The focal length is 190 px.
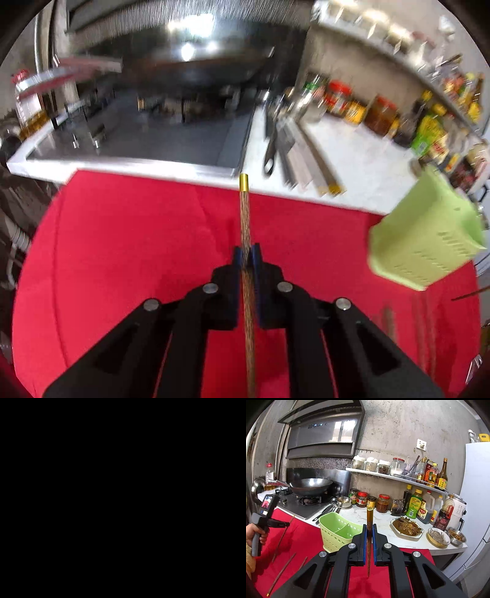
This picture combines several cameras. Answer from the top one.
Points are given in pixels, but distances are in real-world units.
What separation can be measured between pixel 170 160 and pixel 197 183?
0.07 m

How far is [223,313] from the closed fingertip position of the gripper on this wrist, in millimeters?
66

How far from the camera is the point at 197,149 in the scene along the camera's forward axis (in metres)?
0.29

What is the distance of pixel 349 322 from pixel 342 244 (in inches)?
7.20

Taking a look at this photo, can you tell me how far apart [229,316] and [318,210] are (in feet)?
0.69

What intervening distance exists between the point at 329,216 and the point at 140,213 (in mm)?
248

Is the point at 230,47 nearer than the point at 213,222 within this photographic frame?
No

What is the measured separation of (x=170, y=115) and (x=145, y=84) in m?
0.12

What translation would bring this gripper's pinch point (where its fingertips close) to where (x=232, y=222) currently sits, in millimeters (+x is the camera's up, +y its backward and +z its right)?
(17, -88, -14)

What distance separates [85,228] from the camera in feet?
0.60

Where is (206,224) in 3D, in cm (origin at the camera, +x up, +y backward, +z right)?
(-2.0, -21.3, -4.4)

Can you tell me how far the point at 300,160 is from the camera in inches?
12.34

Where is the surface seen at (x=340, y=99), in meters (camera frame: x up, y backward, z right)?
(0.311, -0.431, 0.279)

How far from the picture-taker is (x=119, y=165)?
255 mm

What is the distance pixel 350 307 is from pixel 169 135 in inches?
13.89

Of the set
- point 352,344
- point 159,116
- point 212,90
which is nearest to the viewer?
point 352,344

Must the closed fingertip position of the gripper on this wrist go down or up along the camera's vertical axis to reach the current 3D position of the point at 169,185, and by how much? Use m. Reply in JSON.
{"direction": "up", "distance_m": 0.063}

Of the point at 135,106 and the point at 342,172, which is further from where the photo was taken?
the point at 135,106

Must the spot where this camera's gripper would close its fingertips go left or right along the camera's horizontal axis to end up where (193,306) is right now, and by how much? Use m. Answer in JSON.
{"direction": "left", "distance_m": 0.020}

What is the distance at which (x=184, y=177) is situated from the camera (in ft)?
0.83

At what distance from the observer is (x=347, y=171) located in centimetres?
32.0

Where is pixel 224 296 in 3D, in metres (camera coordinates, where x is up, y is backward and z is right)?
(-0.039, -0.074, -0.009)

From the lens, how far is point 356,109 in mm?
452

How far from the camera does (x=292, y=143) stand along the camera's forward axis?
13.66 inches

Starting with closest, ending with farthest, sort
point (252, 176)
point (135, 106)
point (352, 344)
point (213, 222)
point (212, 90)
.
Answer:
point (352, 344) < point (213, 222) < point (252, 176) < point (212, 90) < point (135, 106)

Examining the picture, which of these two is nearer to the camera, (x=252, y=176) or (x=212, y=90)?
(x=252, y=176)

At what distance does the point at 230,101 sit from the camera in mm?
378
